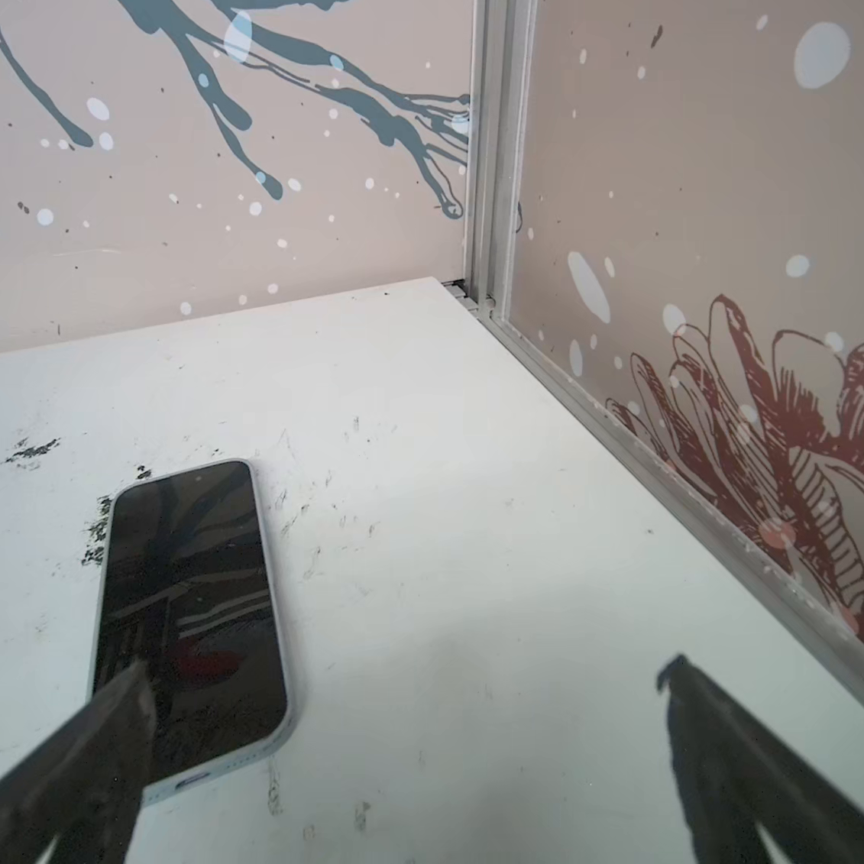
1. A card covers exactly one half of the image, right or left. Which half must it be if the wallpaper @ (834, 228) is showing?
Left
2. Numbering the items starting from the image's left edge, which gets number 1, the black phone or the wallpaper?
The black phone
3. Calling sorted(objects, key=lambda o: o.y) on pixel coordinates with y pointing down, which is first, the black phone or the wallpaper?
The wallpaper
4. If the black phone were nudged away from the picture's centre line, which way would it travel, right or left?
Left
